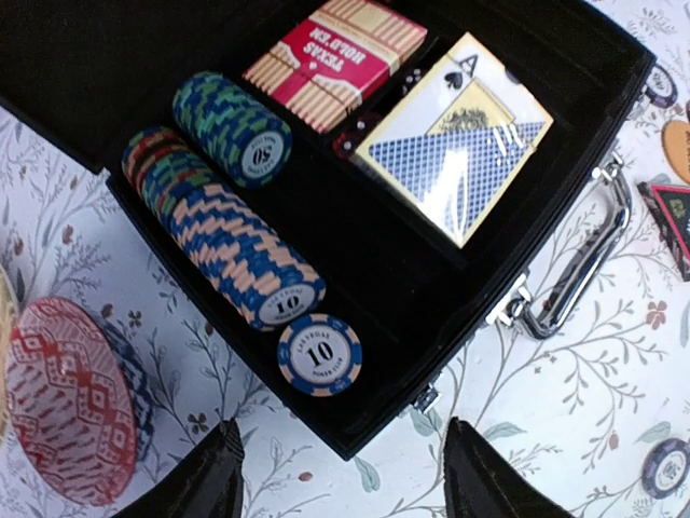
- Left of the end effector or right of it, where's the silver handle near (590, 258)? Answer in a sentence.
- Relative to the gripper, the silver handle near (590, 258) is on the right.
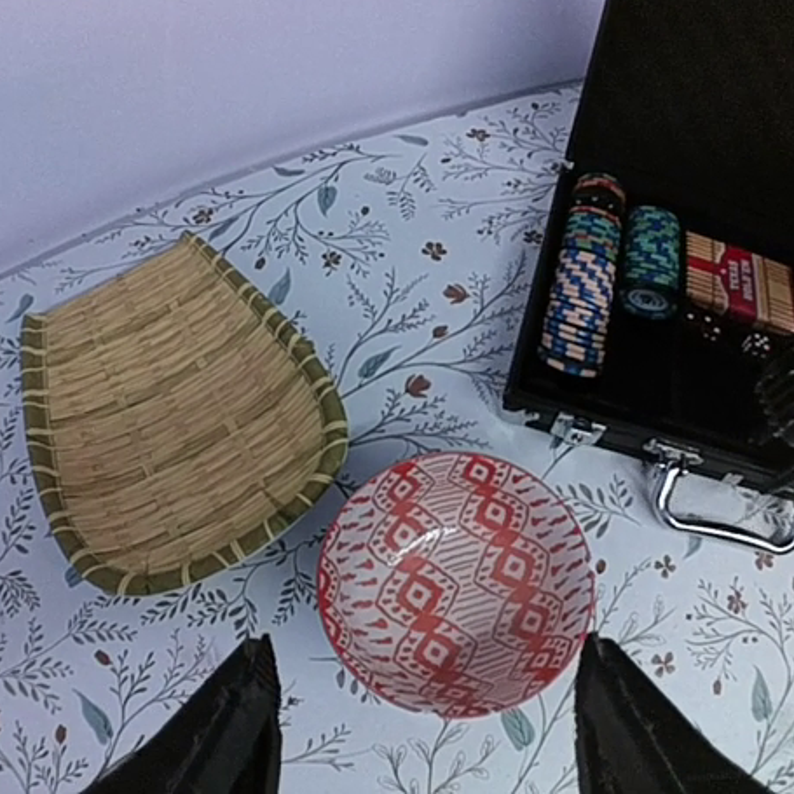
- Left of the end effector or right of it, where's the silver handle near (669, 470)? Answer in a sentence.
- Relative to the gripper, the silver handle near (669, 470) is on the right.
